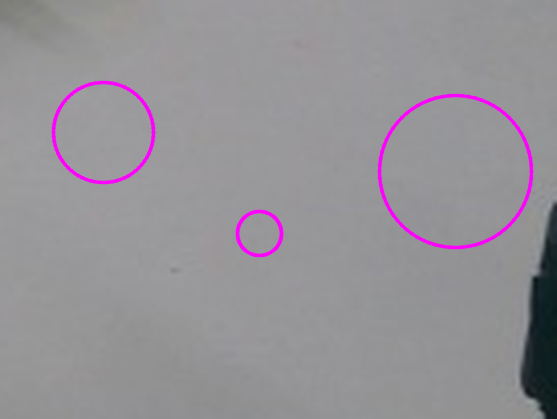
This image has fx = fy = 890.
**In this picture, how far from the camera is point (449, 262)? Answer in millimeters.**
243

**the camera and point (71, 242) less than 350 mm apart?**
yes

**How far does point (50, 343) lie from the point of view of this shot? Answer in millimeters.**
175

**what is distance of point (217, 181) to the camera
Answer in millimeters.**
227

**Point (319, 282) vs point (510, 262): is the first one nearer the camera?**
yes

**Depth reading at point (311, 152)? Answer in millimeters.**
250

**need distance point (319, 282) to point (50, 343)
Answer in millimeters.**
70

